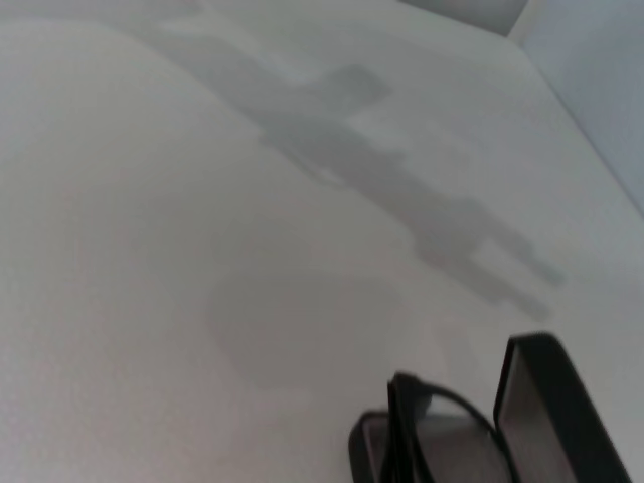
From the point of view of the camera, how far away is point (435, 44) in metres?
0.635

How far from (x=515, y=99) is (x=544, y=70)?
0.065 m

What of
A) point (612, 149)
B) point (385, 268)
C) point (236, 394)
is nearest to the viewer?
point (236, 394)

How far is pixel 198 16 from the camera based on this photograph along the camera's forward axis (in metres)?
0.477

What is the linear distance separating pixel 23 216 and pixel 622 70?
1.685 feet

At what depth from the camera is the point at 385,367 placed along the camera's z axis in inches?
11.76

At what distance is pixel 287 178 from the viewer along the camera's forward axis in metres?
0.375

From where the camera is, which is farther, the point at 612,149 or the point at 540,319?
the point at 612,149

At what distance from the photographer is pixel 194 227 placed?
0.316 metres

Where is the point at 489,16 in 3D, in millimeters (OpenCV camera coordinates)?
(185, -261, 710)

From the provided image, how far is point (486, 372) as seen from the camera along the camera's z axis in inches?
12.67

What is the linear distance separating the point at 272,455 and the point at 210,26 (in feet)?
1.141

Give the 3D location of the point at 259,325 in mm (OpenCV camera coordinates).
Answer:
(-33, 39, 287)

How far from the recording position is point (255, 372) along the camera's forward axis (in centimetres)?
26.9

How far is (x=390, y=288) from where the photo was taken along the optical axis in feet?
1.117

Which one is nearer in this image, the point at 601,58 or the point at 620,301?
the point at 620,301

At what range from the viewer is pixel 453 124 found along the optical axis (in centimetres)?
51.9

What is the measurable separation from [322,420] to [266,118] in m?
0.224

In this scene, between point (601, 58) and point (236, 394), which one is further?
point (601, 58)

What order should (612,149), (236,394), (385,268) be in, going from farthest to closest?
(612,149)
(385,268)
(236,394)

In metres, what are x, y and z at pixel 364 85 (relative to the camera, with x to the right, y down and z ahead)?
(0.030, -0.131, 0.506)

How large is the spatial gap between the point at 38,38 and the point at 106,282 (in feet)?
0.643

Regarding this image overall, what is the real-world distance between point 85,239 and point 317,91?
0.241 metres
